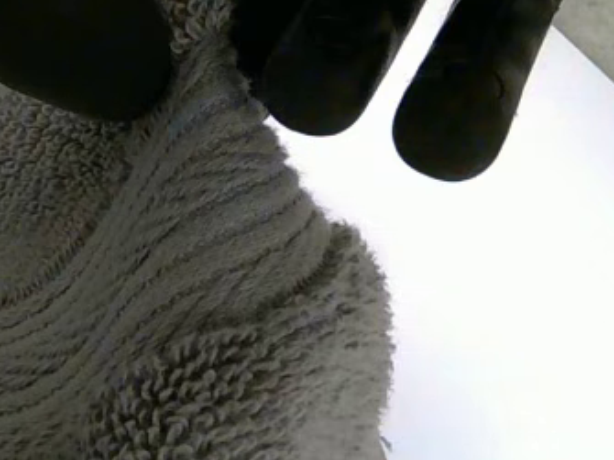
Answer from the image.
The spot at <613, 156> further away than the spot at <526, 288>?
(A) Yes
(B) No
A
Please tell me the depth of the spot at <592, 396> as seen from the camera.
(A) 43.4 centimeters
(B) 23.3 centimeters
A
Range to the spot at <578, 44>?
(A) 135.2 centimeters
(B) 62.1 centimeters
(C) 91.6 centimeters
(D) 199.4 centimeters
B
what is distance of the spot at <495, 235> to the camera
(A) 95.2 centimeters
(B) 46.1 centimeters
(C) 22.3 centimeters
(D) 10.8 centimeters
B
